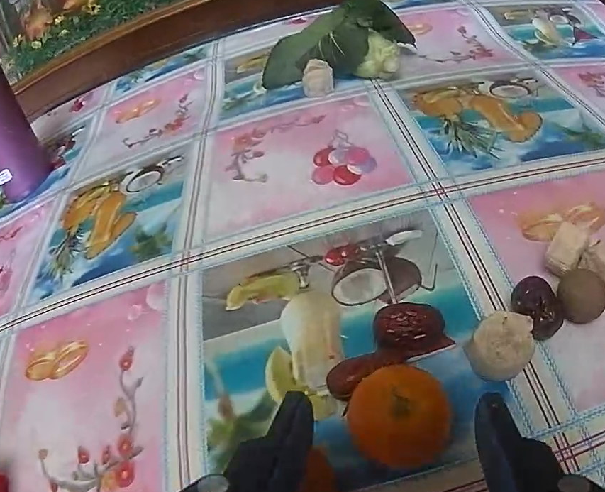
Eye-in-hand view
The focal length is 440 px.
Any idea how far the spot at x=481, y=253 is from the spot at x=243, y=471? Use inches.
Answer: About 6.0 in apart.
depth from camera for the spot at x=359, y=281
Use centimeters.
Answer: 19.8 cm.
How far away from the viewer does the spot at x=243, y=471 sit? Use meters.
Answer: Looks like 0.083 m.
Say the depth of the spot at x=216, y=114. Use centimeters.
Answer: 36.5 cm, roughly.
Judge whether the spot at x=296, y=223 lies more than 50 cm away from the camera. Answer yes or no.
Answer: no
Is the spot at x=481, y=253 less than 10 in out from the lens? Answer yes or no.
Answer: yes
